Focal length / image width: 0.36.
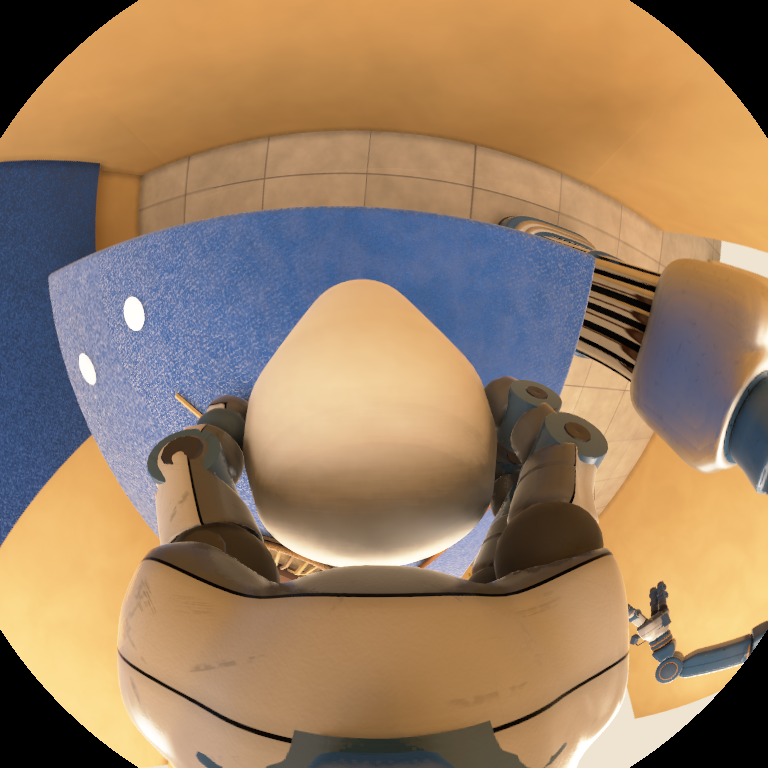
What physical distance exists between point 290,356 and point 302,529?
57 millimetres

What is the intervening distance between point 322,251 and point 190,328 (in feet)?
0.888

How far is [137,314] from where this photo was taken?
1.204 feet

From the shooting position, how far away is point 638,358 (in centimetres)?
36.9

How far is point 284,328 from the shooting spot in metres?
0.399

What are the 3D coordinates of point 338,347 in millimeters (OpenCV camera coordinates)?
(-14, -11, 81)

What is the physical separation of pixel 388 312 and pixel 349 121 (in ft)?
3.551

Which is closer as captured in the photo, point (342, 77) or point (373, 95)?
point (342, 77)

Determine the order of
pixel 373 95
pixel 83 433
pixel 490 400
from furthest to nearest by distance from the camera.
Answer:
pixel 83 433
pixel 373 95
pixel 490 400

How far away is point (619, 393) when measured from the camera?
129.9cm

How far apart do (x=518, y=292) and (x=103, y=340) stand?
2.788ft

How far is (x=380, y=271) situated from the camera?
1.190ft

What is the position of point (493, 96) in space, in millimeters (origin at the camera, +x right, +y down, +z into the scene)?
(297, -779, 404)

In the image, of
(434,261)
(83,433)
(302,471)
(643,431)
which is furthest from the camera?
(643,431)

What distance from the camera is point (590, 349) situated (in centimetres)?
55.6

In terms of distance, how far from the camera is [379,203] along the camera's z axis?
2.944 ft

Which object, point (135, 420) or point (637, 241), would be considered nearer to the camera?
point (135, 420)

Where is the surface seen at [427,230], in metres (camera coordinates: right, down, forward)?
(0.060, -0.212, 0.336)

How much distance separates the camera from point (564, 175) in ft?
2.568

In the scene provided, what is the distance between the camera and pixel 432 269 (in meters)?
0.361

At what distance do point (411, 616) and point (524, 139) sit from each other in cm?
117.4

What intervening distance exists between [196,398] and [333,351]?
1.701 feet

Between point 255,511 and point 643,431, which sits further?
point 643,431
